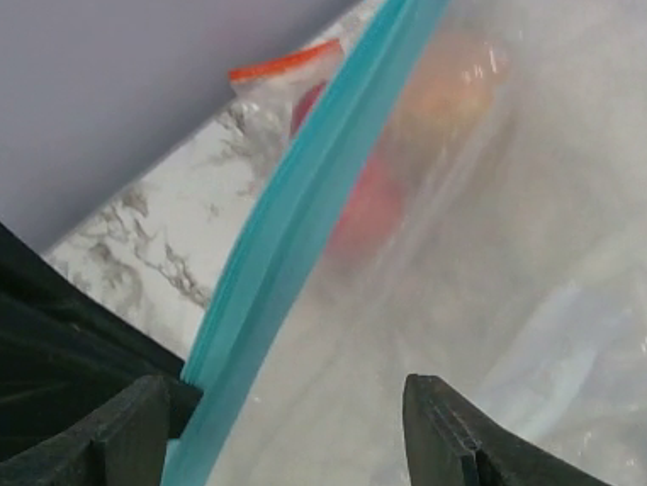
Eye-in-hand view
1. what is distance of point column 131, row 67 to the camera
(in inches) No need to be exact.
23
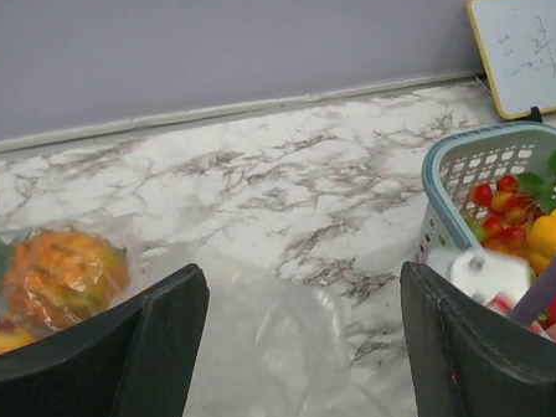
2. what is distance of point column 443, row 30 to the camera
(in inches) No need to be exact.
31
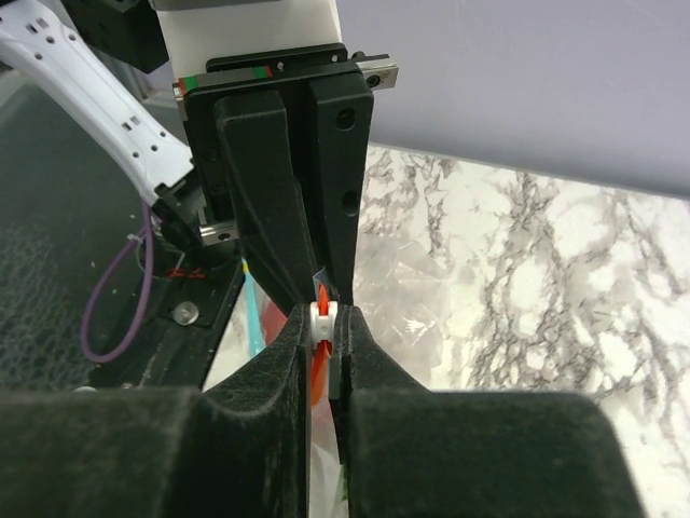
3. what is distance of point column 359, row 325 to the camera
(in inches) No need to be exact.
5
